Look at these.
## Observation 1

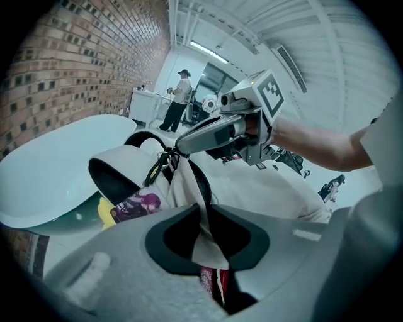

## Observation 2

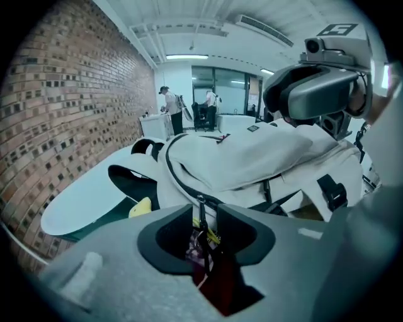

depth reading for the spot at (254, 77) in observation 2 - 3335 millimeters.
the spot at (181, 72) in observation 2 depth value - 2705 millimeters.
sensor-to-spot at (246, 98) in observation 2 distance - 3796 millimeters.
